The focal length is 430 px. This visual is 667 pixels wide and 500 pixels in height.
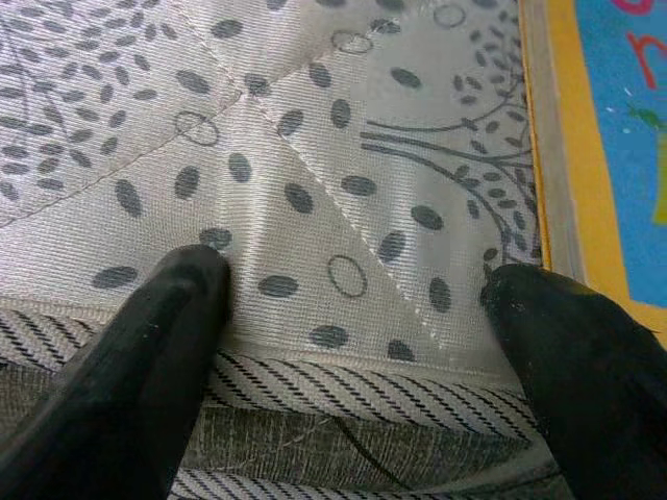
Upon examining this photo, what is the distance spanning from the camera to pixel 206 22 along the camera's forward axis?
0.128 meters

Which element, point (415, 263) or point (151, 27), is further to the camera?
point (151, 27)

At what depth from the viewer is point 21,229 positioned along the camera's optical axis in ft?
0.318

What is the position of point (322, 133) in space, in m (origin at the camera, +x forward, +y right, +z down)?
(0.114, -0.004, -0.031)

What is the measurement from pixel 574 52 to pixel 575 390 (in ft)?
0.349

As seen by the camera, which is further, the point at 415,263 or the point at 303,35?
the point at 303,35

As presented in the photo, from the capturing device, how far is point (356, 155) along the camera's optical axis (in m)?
0.113

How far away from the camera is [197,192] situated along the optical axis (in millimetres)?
106

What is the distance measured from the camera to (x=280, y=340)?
0.305 ft

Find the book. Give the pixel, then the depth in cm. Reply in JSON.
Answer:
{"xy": [614, 136], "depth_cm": 11.4}

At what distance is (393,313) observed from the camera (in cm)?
9.7

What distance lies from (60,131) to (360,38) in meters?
0.089

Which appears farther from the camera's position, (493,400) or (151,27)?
(151,27)

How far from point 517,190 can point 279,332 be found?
0.075 meters

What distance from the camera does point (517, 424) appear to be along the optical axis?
9.2 centimetres

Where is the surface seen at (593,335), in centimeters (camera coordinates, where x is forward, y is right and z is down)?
(6.6, 4.1, 1.4)

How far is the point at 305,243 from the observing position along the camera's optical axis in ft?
0.334

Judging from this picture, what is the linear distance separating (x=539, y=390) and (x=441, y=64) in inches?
3.90
